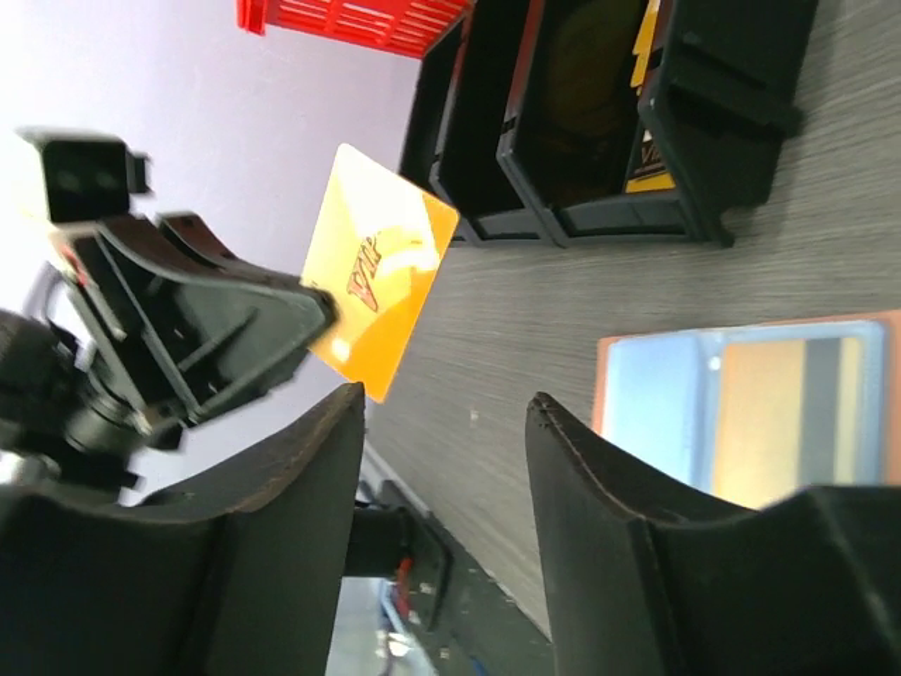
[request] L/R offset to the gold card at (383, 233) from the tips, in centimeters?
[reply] Probably 2.2 centimeters to the left.
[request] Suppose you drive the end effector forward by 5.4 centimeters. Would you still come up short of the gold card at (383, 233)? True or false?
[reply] true
